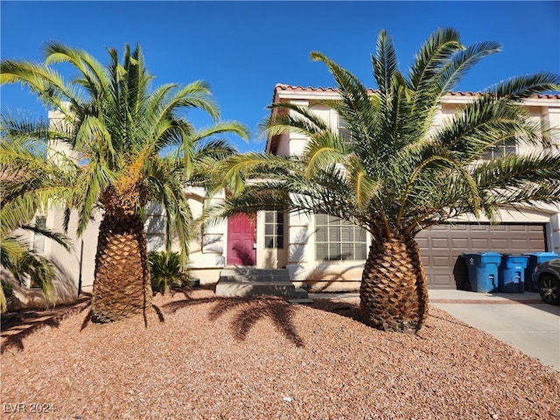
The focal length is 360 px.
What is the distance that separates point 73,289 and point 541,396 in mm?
10434

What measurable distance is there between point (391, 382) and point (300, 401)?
1246mm

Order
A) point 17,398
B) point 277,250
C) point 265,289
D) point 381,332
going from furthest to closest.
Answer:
point 277,250 > point 265,289 > point 381,332 > point 17,398

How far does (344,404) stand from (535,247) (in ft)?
33.7

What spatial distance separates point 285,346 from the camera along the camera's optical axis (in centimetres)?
556

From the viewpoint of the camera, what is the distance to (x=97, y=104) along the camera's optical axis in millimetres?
6191

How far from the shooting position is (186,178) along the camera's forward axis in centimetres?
615

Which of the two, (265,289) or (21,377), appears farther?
(265,289)

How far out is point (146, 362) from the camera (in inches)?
202

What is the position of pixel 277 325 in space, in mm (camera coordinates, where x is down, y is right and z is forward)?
(2074, -39, 6402)

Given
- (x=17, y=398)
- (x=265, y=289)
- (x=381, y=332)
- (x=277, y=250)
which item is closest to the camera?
(x=17, y=398)

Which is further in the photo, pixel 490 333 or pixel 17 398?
pixel 490 333

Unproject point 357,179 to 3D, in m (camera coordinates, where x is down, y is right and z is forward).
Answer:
(-0.42, 1.07, 4.92)

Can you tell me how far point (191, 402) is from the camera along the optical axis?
4129mm

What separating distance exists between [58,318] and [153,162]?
411 cm

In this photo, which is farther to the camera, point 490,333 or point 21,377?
point 490,333

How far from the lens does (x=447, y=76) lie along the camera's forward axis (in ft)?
20.0

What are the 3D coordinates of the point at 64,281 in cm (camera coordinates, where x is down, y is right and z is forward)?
(191, -577, 951)

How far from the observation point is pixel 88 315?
7.28m

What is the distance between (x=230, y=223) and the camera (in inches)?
453

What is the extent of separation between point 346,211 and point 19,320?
743cm

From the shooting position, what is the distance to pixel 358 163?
5344mm

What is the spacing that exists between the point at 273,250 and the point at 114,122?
6.40m
